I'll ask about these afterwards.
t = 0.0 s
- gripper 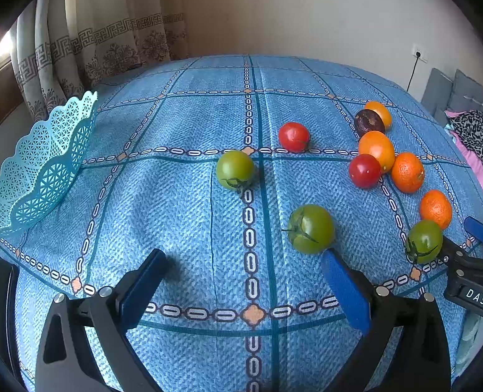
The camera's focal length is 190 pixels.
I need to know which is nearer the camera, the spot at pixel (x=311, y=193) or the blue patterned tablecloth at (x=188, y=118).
spot at pixel (x=311, y=193)

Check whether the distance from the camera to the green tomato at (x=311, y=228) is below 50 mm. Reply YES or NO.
NO

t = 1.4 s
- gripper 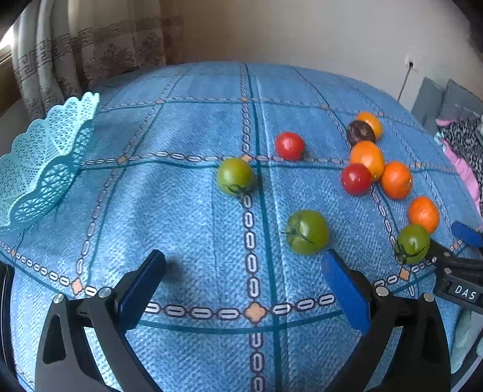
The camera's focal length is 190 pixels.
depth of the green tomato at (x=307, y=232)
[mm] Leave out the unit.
108

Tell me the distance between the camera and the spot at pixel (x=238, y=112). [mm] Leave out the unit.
229

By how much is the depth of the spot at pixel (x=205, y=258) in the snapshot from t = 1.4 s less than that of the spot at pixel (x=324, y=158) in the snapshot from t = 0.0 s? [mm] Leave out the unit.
44

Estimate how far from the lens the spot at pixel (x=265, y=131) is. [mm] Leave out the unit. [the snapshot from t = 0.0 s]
184

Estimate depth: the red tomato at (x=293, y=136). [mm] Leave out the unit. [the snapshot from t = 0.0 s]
152

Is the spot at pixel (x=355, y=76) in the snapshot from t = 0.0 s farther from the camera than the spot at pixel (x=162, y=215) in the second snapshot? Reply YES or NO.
YES

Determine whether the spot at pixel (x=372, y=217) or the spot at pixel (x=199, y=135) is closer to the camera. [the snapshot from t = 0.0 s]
spot at pixel (x=372, y=217)

